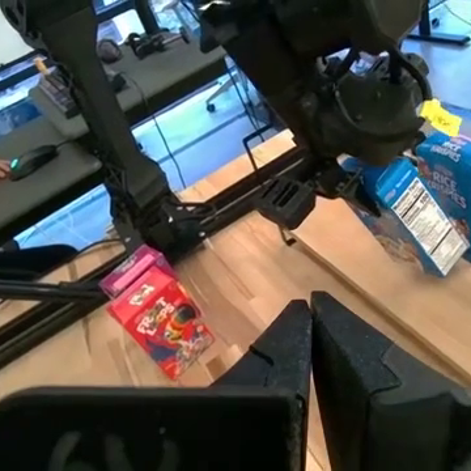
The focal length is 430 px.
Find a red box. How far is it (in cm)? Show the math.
Pixel: (153, 309)
Opposite edges: (140, 343), (189, 298)
Size in the image = √((189 - 140)² + (343 - 298)²) = 67 px
Actual size ≈ 7.4 cm
Depth = focal length · actual size / size in the image = 430 · 7.4 / 67 = 47.5 cm
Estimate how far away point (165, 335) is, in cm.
49.4
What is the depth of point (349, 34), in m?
0.246
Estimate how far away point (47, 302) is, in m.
0.687
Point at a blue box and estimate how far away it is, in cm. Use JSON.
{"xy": [412, 229], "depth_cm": 37.9}
